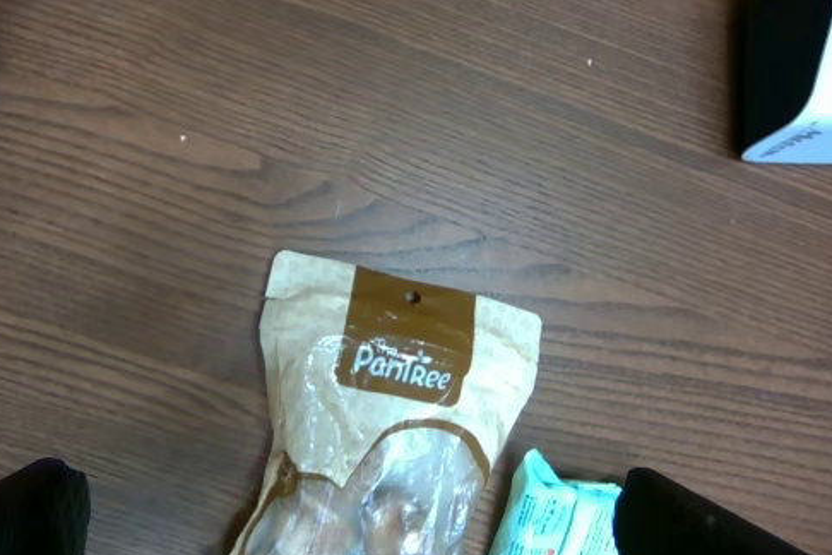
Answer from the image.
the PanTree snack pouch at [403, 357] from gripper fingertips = 7.5 in
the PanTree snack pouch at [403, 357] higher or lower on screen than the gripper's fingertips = higher
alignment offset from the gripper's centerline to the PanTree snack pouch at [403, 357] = right 1.2 in; down 3.2 in
